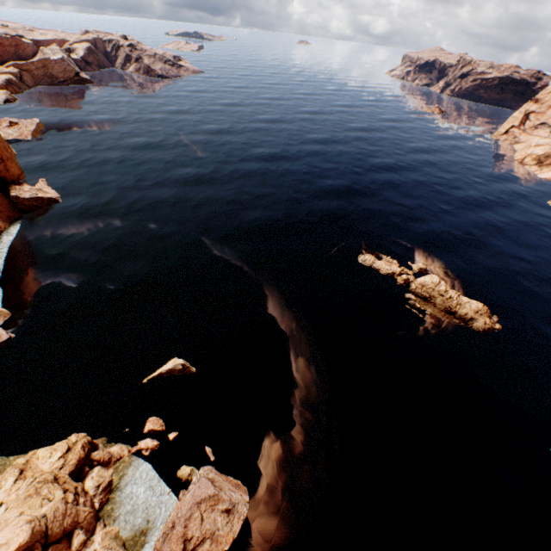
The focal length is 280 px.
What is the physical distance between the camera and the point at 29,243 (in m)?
35.5

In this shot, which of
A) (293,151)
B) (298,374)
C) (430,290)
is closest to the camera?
(298,374)

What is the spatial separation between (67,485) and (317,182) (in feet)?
177

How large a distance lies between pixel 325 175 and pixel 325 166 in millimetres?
4597

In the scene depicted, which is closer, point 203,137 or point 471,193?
point 471,193

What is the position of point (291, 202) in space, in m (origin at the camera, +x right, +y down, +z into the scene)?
(2.81, -12.85, 48.66)

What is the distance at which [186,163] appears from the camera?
56.7 meters

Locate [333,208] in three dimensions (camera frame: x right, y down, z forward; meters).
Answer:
(10.19, -11.70, 48.31)

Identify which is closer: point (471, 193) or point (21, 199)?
point (21, 199)

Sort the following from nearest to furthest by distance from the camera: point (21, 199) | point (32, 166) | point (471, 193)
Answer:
point (21, 199), point (32, 166), point (471, 193)

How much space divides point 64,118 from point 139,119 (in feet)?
58.0

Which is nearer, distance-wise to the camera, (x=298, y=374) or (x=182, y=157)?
(x=298, y=374)

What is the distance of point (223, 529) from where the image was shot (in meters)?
16.7

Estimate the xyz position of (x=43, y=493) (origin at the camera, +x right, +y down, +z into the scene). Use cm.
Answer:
(-1321, 1243, 1569)

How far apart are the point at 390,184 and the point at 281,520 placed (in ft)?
189

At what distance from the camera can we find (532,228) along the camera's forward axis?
49250 millimetres

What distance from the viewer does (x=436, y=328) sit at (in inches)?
1224

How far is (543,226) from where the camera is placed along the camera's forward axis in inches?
1970

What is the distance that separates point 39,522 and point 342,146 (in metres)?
79.5

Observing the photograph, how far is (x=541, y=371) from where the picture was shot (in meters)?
28.2

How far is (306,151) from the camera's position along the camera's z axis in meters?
66.9

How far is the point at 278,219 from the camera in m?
44.4

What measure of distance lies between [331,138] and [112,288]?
225ft
